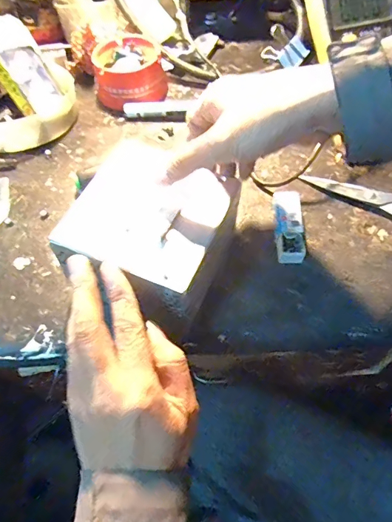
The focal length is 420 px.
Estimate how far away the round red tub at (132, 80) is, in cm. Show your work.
Endpoints: (95, 91), (165, 72)
Real size: about 8.6 cm
Size in the image = sqrt((165 - 95)^2 + (91 - 72)^2) = 73 px
Depth = focal length * real size / size in the image = 420 * 8.6 / 73 = 49.5 cm
